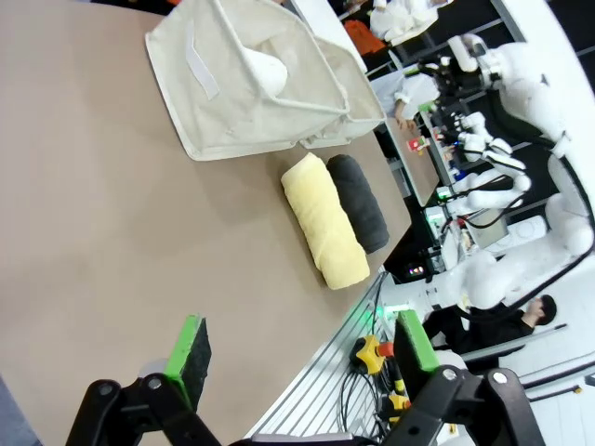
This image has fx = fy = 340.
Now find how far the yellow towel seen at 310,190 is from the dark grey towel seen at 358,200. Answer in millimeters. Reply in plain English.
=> A straight line from the dark grey towel seen at 358,200 to the yellow towel seen at 310,190 would be 166mm long.
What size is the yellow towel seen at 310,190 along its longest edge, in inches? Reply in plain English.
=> The actual length of the yellow towel seen at 310,190 is close to 8.2in.
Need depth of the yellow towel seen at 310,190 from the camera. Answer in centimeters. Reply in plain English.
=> Relative to the camera, the yellow towel seen at 310,190 sits at a depth of 52.8cm.
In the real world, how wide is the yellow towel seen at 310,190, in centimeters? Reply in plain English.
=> The real-world width of the yellow towel seen at 310,190 is close to 7.2cm.
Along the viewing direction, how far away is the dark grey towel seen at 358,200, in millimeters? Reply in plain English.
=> The camera sees the dark grey towel seen at 358,200 at a depth of 661mm.
